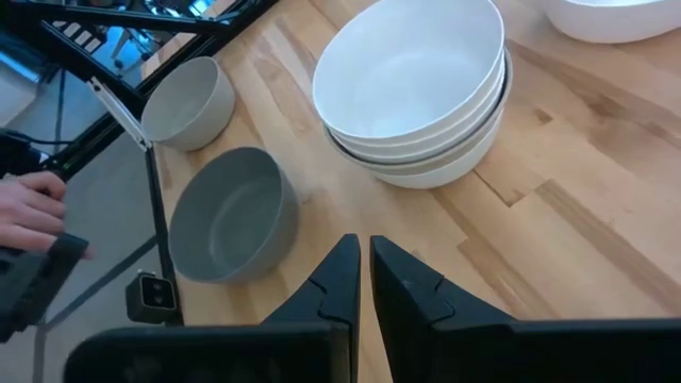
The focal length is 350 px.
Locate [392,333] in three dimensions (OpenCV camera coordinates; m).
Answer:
(0.013, 0.035, 0.085)

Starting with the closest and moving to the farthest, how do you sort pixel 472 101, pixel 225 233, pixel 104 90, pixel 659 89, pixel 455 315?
pixel 455 315, pixel 472 101, pixel 659 89, pixel 225 233, pixel 104 90

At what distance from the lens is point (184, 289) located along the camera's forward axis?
433 mm

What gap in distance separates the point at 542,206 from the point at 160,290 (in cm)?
41.7

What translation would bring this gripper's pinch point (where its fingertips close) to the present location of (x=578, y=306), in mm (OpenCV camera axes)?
(166, 67, 144)

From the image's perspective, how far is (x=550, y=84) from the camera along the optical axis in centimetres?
33.7

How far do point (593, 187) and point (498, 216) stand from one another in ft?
0.25

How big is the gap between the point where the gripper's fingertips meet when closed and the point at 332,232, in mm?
266

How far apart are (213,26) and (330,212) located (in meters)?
0.48

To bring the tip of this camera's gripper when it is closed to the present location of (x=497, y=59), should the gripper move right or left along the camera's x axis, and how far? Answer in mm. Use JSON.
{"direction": "right", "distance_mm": 100}

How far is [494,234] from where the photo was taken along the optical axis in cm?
30.0

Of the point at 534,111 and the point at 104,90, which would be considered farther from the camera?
the point at 104,90

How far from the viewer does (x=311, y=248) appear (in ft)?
1.23

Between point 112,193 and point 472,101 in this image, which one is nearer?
point 472,101

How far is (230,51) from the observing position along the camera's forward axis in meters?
0.64

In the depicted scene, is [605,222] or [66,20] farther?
[66,20]

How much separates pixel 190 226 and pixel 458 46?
0.35 m

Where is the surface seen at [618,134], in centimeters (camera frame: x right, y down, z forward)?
(23.7, -4.8, 29.1)

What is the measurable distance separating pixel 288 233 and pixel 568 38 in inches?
13.81

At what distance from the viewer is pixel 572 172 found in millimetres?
294

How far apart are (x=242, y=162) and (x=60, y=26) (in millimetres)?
430

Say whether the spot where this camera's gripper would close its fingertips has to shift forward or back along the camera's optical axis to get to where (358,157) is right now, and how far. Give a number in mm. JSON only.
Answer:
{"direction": "forward", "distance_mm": 188}

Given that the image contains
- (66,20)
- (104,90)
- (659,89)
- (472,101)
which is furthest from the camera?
(104,90)

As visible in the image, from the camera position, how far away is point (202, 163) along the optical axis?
527mm

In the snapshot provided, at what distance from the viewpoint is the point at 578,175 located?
0.29m

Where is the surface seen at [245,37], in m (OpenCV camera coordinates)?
(-0.173, -0.282, 0.634)

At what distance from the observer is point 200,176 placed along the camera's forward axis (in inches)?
16.72
